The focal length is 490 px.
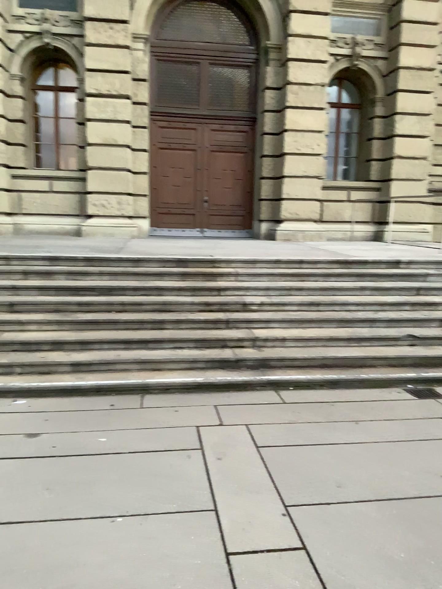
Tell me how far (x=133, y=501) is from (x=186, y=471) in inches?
17.7

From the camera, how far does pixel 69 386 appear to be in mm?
4605

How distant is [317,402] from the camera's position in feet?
14.4

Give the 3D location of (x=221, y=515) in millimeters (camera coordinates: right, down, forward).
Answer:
(5, 1236, 2654)

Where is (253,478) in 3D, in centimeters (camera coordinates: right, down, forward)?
(21, 119, 305)

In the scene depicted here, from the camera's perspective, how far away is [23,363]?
4.78 m

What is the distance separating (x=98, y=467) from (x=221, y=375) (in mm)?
1948

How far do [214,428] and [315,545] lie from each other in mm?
1484

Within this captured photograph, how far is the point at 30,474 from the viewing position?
305 cm

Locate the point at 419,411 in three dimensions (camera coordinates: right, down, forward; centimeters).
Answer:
(171, 106, 419)

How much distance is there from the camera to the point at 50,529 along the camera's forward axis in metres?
2.51

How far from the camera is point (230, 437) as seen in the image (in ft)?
12.0

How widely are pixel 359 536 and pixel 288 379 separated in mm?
2420

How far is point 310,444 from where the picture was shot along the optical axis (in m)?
3.56

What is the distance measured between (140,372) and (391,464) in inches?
99.8

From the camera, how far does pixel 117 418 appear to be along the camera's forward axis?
3.94m

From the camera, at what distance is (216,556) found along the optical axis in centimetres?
233
